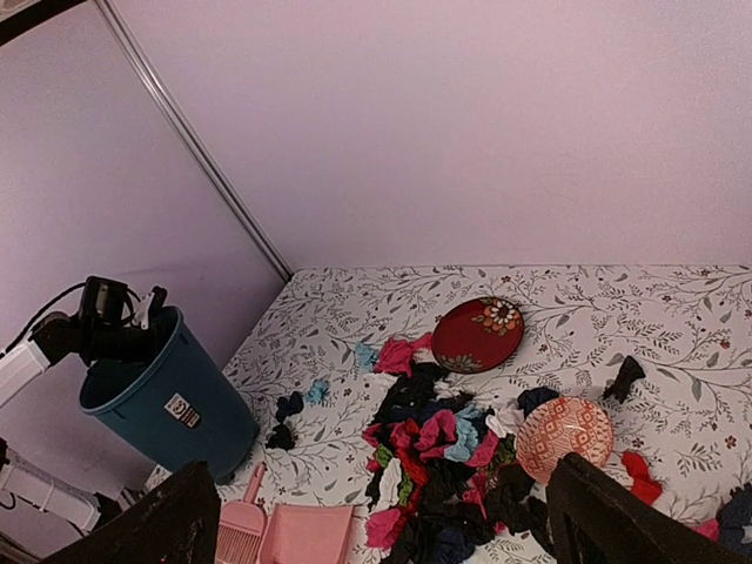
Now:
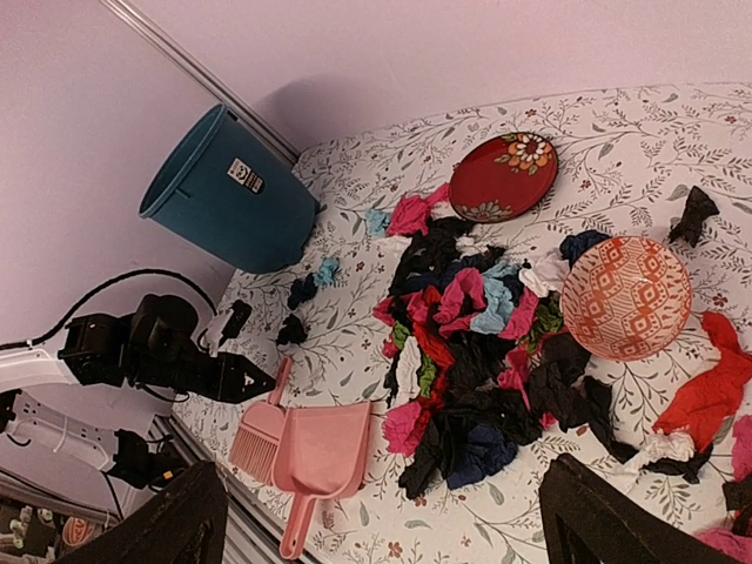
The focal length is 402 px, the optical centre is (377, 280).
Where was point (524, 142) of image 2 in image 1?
[498, 307]
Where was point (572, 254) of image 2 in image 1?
[527, 405]
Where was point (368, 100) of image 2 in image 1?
[367, 243]
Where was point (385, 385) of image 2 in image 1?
[367, 494]
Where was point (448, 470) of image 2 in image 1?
[420, 561]
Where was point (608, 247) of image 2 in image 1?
[555, 403]
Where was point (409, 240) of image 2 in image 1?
[395, 378]
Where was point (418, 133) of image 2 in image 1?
[407, 280]
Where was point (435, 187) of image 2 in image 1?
[419, 334]
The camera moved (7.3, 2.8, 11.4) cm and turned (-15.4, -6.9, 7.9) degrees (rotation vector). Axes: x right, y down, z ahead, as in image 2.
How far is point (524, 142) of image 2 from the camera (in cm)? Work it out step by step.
In image 1: (498, 307)
Lens distortion: too large to triangulate
Depth ≈ 50.9 cm
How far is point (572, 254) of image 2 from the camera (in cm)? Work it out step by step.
In image 1: (527, 405)
Lens distortion: too large to triangulate
Depth ≈ 38.4 cm
